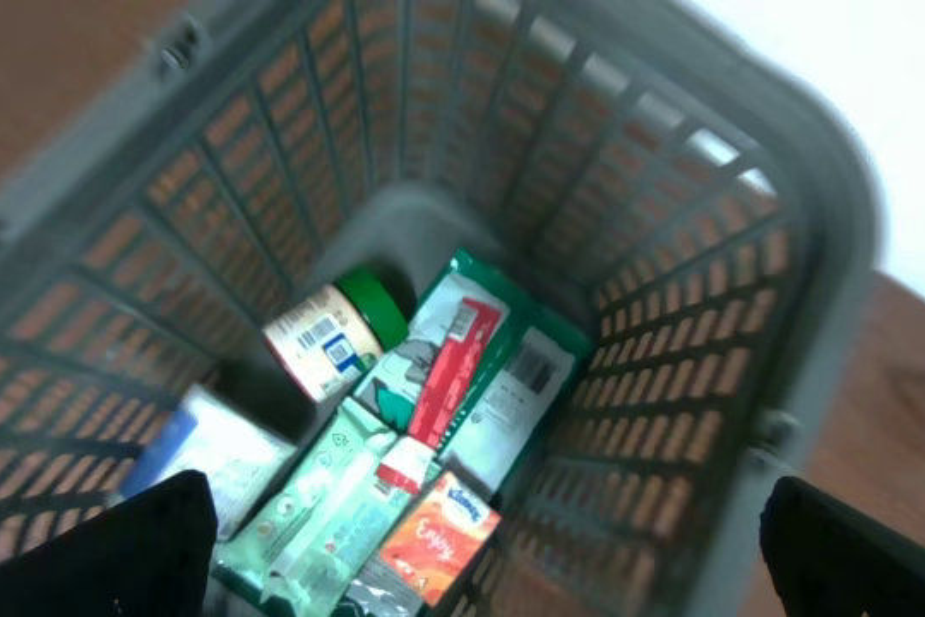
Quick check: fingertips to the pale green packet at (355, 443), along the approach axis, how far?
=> Roughly 24.6 centimetres
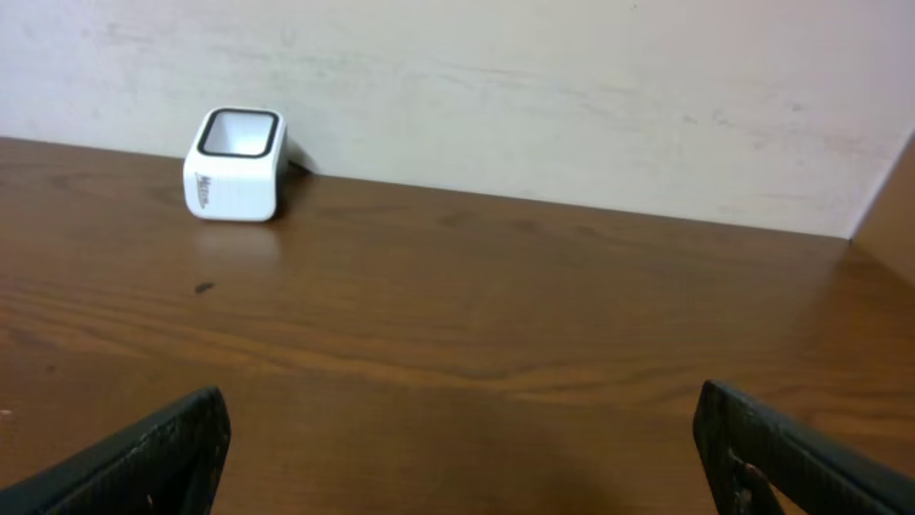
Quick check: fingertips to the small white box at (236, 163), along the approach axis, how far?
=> Roughly 37.9 centimetres
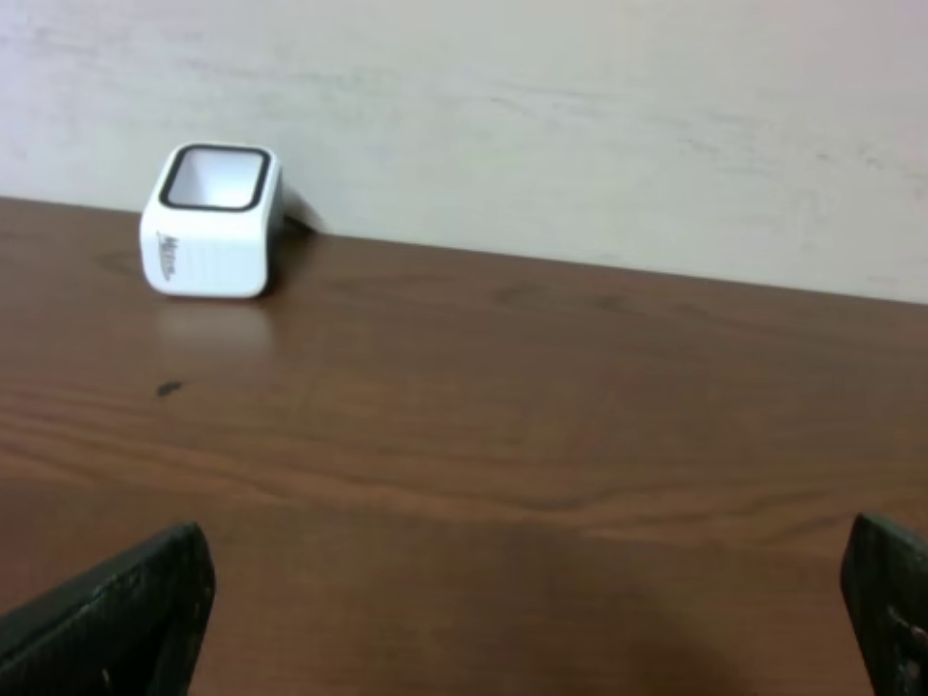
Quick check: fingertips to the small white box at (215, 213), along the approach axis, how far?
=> Roughly 38.1 centimetres
